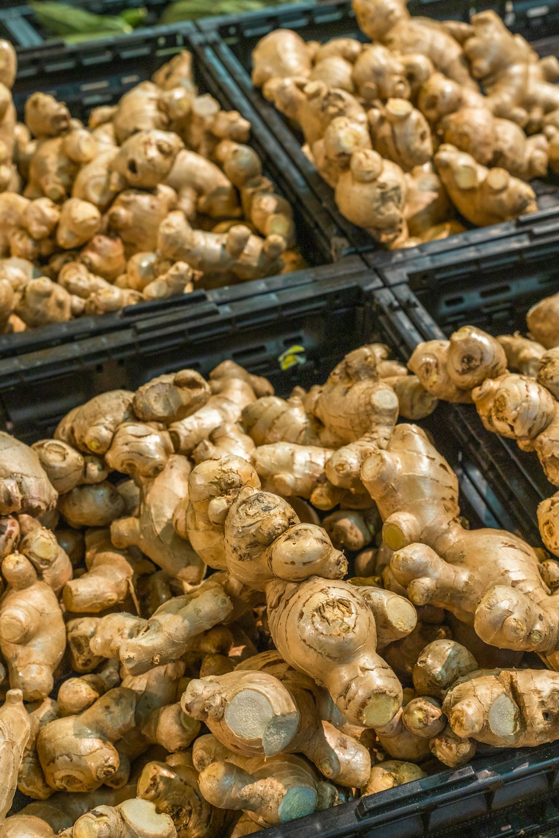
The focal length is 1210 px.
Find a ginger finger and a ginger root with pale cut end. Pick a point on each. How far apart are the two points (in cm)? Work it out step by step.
Ginger finger: at (245, 712), depth ≈ 56.7 cm
Ginger root with pale cut end: at (330, 652), depth ≈ 57.1 cm
Gap in the image plane ≈ 4.9 cm
Depth gap = 57.1 - 56.7 = 0.4 cm
Straight-line distance = √(gap in the image plane² + depth gap²) = √(4.9² + 0.4²) = 4.9 cm
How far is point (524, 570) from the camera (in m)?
0.64
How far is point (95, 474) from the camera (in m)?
0.74
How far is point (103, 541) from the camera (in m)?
0.76
